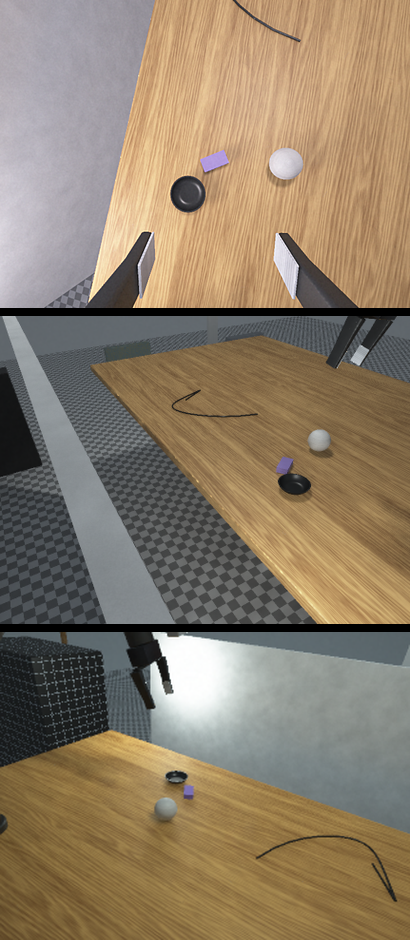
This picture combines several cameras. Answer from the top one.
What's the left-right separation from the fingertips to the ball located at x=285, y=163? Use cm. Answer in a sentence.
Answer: The left/right gap between the gripper fingers and the ball located at x=285, y=163 measures 14.2cm to the right.
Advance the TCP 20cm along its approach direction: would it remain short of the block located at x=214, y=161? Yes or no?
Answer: yes
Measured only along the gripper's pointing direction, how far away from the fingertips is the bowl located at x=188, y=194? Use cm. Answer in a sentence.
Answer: The approach-axis offset between the TCP and the bowl located at x=188, y=194 is 28.7cm.
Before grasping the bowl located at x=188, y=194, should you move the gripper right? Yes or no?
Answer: no
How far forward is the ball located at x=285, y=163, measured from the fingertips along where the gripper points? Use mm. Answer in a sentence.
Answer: Along where the gripper points, the separation between its tips and the ball located at x=285, y=163 is 219mm.
